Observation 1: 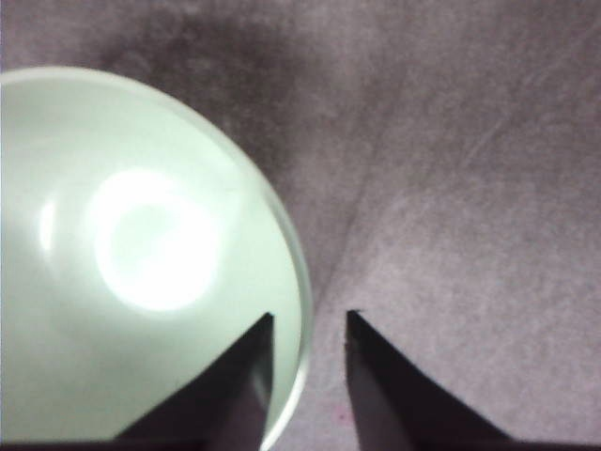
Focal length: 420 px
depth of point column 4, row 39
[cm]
16
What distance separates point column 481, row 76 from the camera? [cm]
15
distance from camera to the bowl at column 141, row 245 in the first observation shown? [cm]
17
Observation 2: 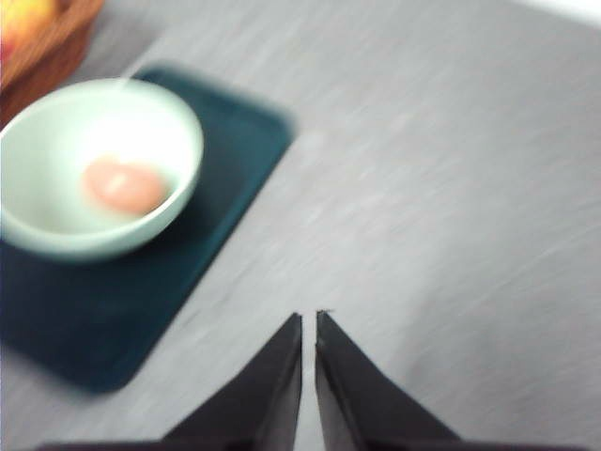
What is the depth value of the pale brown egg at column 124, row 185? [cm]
31
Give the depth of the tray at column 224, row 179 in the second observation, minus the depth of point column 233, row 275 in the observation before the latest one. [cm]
19
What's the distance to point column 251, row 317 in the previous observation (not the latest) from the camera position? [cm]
16
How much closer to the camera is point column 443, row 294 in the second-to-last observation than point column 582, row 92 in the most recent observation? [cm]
29
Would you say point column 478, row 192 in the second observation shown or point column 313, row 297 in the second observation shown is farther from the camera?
point column 478, row 192 in the second observation shown
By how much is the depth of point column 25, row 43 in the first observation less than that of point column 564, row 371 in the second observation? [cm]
13
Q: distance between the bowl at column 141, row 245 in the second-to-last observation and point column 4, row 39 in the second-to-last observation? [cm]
10
